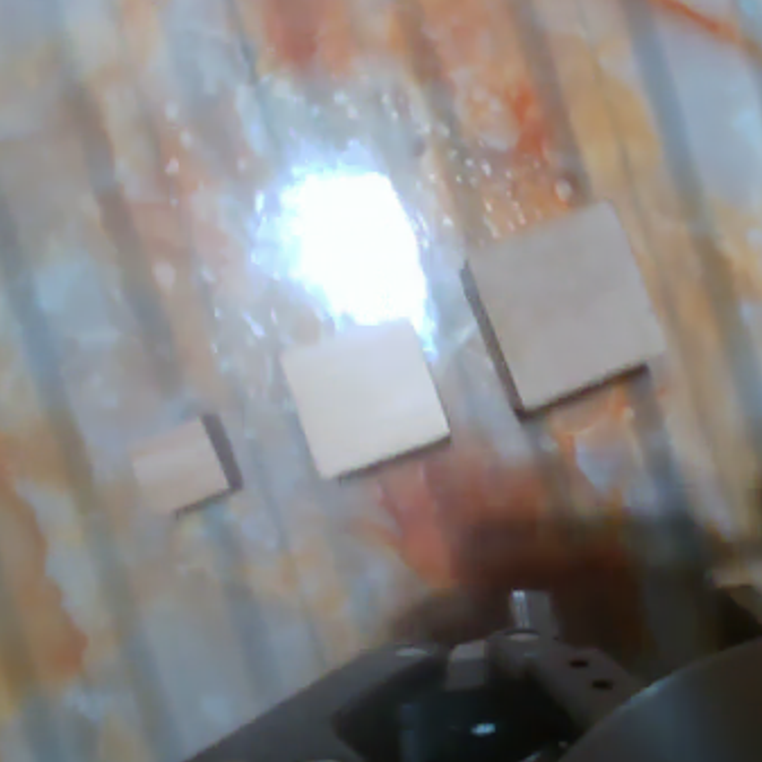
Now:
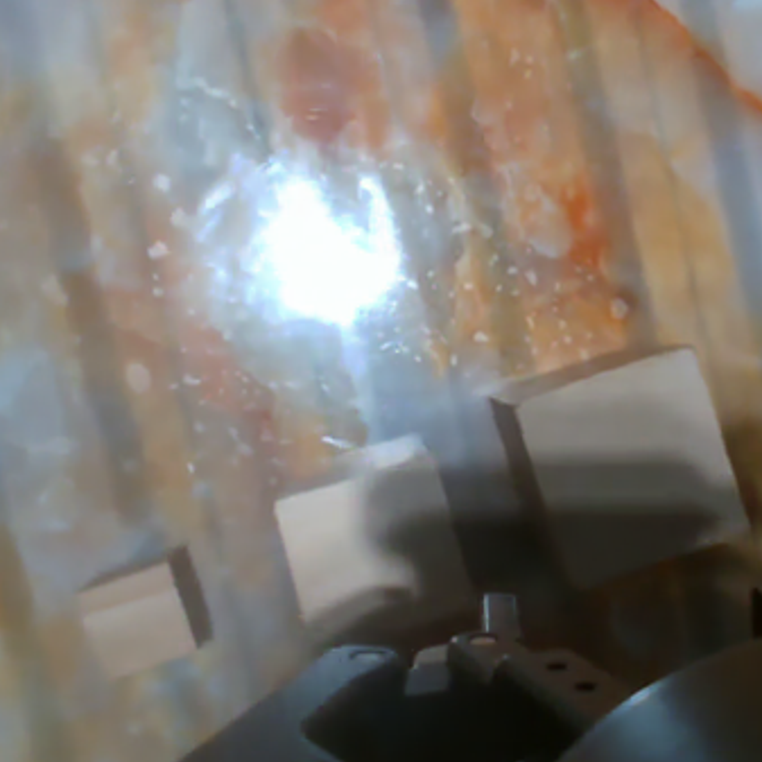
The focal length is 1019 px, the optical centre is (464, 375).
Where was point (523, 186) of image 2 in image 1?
[472, 89]
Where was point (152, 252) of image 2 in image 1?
[168, 169]
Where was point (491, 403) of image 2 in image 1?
[460, 277]
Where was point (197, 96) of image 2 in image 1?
[195, 36]
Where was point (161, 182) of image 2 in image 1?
[170, 109]
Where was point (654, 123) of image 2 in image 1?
[582, 28]
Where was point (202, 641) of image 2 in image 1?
[235, 491]
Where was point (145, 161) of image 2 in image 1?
[156, 93]
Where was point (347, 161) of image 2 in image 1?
[321, 80]
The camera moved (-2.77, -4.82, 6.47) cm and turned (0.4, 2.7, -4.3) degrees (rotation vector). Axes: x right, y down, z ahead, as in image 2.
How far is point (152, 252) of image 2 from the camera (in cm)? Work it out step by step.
In image 1: (168, 169)
Lens distortion: small
With the camera's turn undone = (168, 169) rotated by (-0.4, -2.7, 4.3) degrees = (132, 150)
Parallax in y = 150 − 252 = -102 px
Pixels from centre = 150 − 375 = -225 px
Depth = (focal length × move down − pixels from centre × move ahead) ÷ parallax = (1019 × (-4.82) − (-225) × 6.47) ÷ (-102) = (-4911.58 − (-1455.75)) ÷ (-102) = -3455.83 ÷ (-102) = 33.9 cm
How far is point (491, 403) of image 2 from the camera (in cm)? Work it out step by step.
In image 1: (460, 277)
Lens distortion: small
With the camera's turn undone = (460, 277) rotated by (-0.4, -2.7, 4.3) degrees = (419, 282)
Parallax in y = 282 − 403 = -121 px
Pixels from centre = 282 − 375 = -93 px
Depth = (focal length × move down − pixels from centre × move ahead) ÷ parallax = (1019 × (-4.82) − (-93) × 6.47) ÷ (-121) = (-4911.58 − (-601.71)) ÷ (-121) = -4309.87 ÷ (-121) = 35.6 cm
